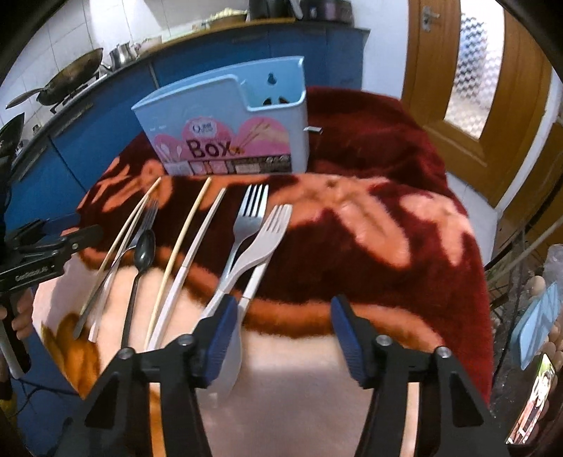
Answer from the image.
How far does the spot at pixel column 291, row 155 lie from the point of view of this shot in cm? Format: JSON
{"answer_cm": 20}

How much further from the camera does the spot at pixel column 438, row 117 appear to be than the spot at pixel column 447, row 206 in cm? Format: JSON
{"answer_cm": 70}

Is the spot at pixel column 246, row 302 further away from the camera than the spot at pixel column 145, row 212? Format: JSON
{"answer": false}

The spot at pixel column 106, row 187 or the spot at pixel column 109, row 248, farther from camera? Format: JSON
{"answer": "spot at pixel column 106, row 187"}

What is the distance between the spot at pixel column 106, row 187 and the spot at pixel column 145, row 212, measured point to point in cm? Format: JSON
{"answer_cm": 16}

